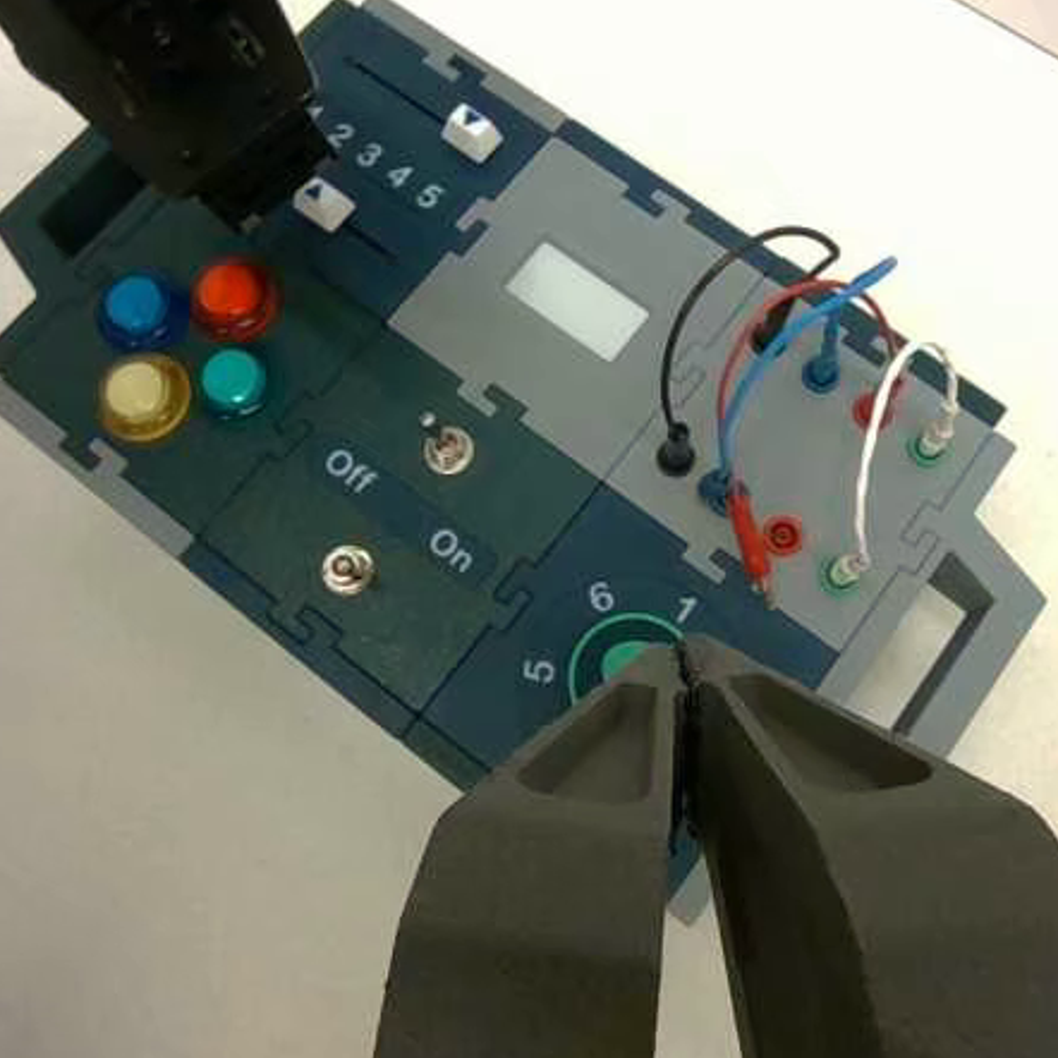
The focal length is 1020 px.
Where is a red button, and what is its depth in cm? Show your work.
Location: (238, 290)
Endpoints: (195, 301), (278, 301)
Size in the image = 278 - 195 = 83 px
Actual size ≈ 2.8 cm
Distance from the camera = focal length · actual size / size in the image = 1020 · 2.8 / 83 = 34.4 cm
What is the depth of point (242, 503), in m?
0.349
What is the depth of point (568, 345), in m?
0.365
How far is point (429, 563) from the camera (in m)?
0.344
